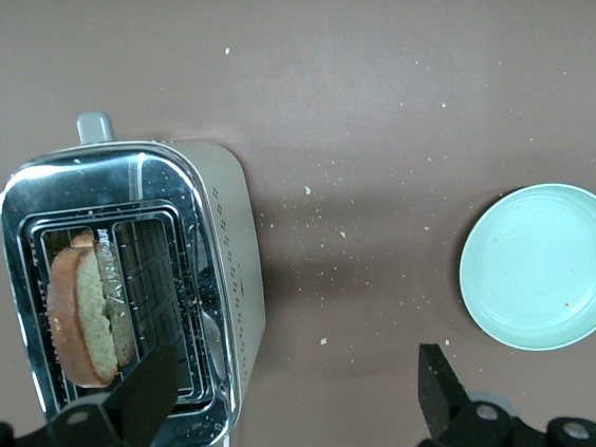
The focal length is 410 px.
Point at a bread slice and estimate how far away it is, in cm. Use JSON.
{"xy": [92, 351], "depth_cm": 27.1}
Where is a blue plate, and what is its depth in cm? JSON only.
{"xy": [545, 264], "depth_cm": 48.6}
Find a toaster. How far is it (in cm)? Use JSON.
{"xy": [167, 204], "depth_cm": 28.8}
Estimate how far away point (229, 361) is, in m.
0.313
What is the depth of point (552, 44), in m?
0.456
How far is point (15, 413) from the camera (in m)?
0.504
